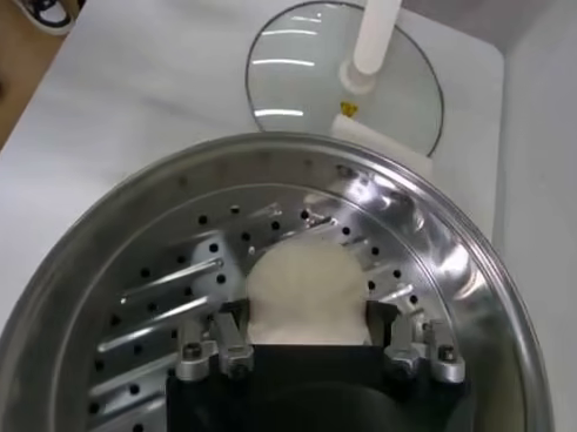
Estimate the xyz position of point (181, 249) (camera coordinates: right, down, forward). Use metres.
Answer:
(-0.076, 0.024, 0.274)

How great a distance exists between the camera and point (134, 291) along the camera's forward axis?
0.850ft

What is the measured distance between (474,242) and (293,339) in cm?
12.5

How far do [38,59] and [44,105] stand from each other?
1042 mm

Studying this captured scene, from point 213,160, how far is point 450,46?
531mm

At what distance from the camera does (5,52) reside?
1.237m

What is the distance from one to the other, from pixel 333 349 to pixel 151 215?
6.30 inches

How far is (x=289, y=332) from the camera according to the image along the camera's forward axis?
0.221m

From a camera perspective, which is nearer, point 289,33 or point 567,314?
point 567,314

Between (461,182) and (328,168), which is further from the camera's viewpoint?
(461,182)

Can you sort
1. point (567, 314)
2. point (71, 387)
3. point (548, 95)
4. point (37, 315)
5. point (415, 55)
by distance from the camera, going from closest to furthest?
point (37, 315), point (71, 387), point (567, 314), point (548, 95), point (415, 55)

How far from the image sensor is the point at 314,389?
0.131 metres

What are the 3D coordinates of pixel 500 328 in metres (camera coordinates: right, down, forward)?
(0.132, 0.070, 0.238)

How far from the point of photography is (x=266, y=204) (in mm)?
295

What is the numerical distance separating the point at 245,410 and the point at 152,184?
135 mm

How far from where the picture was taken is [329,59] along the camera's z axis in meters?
0.540

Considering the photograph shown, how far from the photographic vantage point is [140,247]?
26.2cm

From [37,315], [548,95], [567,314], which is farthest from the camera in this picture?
[548,95]

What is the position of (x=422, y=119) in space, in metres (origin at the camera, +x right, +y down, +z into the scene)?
(0.188, -0.136, 0.540)

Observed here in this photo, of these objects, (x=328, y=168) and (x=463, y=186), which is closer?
(x=328, y=168)

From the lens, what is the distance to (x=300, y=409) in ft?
0.401

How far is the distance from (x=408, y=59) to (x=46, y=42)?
1.257 metres

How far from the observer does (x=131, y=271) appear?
10.22 inches
